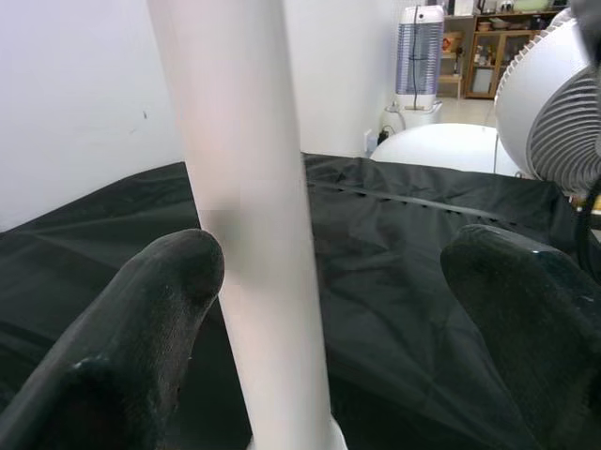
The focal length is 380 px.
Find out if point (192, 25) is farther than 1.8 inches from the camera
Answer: yes
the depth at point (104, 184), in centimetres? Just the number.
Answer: 57.3
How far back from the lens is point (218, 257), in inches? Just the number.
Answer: 3.7
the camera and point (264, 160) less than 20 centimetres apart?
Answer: yes
